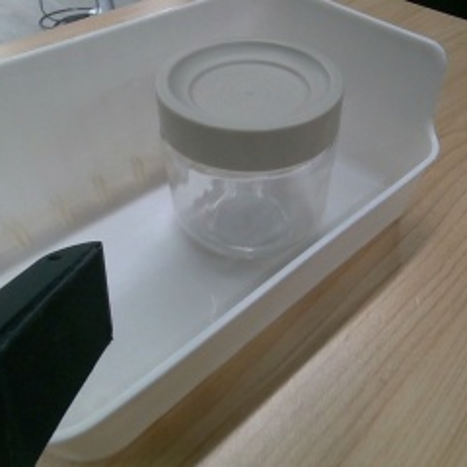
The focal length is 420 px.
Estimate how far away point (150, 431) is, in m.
0.170
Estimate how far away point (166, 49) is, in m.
0.226
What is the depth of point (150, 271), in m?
0.221
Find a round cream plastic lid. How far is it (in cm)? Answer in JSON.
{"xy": [250, 92], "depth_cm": 18.0}
